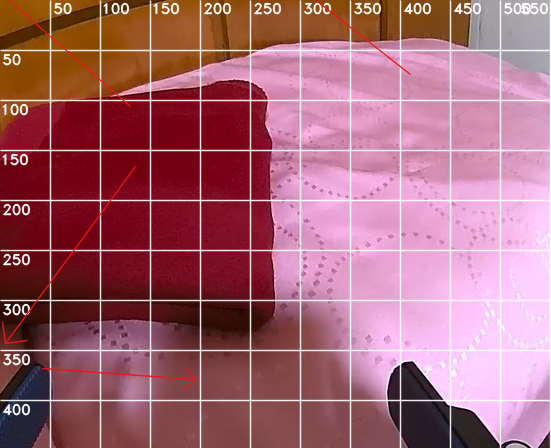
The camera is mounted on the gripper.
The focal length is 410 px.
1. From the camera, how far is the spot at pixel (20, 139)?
307mm.
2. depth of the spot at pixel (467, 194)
310mm.
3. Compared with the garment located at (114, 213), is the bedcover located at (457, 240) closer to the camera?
No.
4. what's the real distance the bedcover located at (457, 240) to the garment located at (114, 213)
221mm.
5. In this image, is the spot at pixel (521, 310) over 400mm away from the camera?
No.
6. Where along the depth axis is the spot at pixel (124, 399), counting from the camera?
177mm.
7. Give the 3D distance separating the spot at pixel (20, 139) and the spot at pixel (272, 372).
286mm.
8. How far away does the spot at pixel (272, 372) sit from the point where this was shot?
192mm.
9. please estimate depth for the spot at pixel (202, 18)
635mm.
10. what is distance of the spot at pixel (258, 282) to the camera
211mm.
